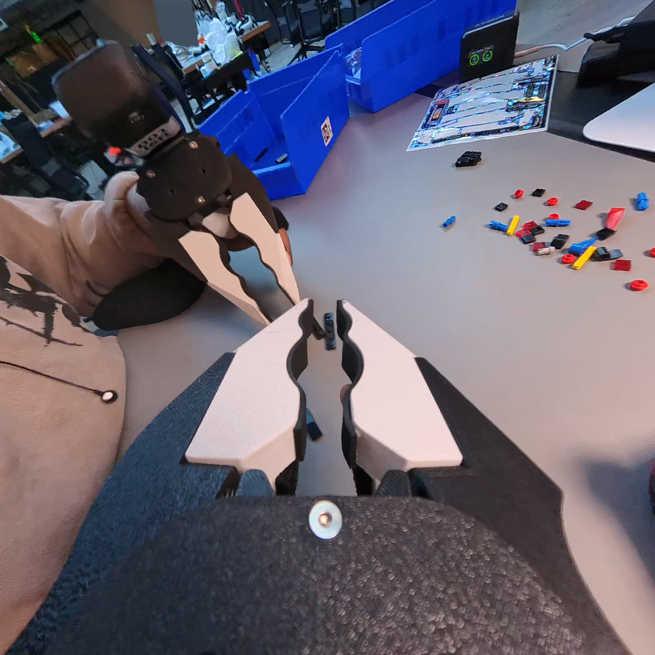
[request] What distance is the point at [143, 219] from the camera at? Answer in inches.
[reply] 11.2 inches.
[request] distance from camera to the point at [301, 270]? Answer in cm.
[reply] 31.7 centimetres.
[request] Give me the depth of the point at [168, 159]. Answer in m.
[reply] 0.213 metres.
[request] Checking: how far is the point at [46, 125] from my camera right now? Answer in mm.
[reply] 3013 millimetres.
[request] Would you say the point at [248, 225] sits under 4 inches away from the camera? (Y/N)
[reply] N.
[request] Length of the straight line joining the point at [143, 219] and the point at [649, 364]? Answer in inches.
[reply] 16.5 inches.
